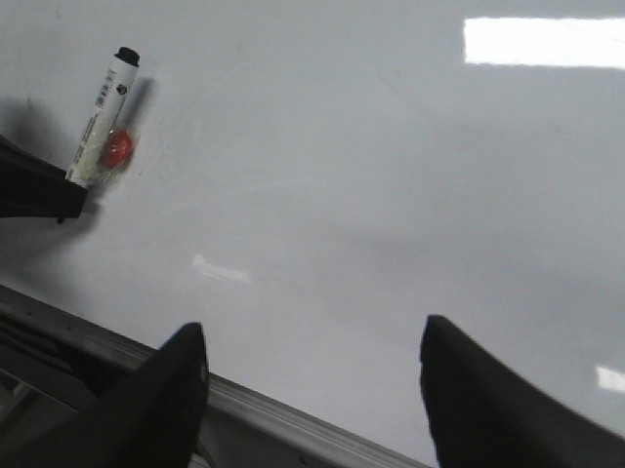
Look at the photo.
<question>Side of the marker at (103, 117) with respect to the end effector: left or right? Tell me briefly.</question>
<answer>Going by the photo, left.</answer>
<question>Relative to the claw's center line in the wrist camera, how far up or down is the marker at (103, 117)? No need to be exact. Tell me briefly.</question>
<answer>3 centimetres up in the wrist view.</answer>
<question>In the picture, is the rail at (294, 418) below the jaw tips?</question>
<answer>Yes.</answer>
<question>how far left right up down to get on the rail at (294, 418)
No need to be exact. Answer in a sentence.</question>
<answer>Move 1 centimetre to the left and 14 centimetres down to align with the rail at (294, 418).</answer>
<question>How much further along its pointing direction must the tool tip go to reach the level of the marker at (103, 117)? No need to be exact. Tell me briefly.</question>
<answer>Around 22 centimetres to go.</answer>
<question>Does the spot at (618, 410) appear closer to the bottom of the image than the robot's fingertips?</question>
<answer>Yes.</answer>
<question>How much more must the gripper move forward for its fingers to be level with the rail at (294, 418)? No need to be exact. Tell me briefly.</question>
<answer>13 centimetres along the approach axis.</answer>
